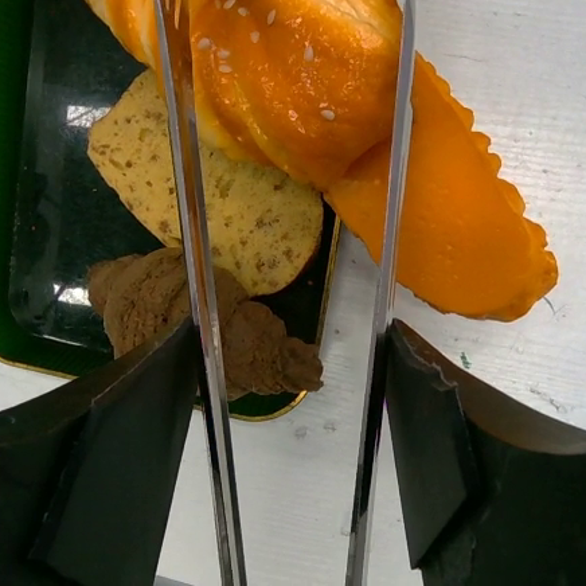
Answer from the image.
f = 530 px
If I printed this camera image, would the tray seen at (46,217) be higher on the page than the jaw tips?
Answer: Yes.
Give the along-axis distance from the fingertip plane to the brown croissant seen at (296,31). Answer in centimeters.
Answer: 6.8 cm forward.
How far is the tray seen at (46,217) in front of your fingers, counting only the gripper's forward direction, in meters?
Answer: 0.110 m.
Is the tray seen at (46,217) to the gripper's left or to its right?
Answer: Hmm, left.
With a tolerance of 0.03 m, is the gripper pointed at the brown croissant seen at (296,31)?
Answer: no
